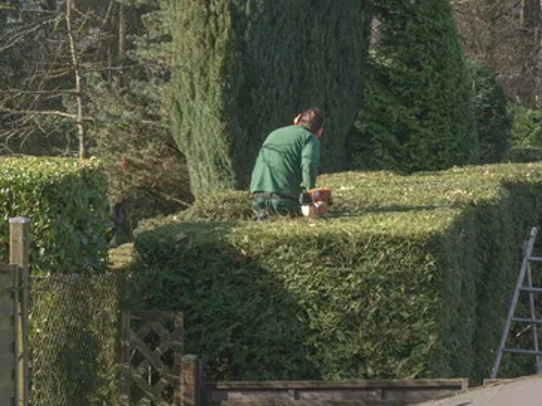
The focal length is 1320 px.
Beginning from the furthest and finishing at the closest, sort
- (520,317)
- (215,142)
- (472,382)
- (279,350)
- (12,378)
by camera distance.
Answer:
(215,142)
(520,317)
(472,382)
(279,350)
(12,378)

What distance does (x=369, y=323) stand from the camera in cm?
1043

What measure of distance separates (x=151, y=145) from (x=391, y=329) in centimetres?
1377

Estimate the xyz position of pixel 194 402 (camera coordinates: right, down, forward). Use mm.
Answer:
(-550, 1439, 9486)

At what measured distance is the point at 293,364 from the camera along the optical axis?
10.6 m

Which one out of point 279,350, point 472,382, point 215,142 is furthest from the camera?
point 215,142

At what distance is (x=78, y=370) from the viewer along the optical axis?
9935 mm

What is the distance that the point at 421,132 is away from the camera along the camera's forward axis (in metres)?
20.8

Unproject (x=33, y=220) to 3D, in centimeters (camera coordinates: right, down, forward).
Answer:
(-185, 13, 1029)

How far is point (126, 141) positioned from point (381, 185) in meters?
10.1

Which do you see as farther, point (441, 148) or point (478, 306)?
point (441, 148)

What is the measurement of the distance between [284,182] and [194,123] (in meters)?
7.39

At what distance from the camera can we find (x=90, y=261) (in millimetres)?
10988

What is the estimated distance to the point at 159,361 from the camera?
985 cm

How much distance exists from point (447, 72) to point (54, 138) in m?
10.6

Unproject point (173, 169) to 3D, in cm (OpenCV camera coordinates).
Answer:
(-173, -60, 2356)

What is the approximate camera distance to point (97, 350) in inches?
394

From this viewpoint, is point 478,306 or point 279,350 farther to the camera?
point 478,306

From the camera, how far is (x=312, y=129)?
12373 mm

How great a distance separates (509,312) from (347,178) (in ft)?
10.1

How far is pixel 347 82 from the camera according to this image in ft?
67.7

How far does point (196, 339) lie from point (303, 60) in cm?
960
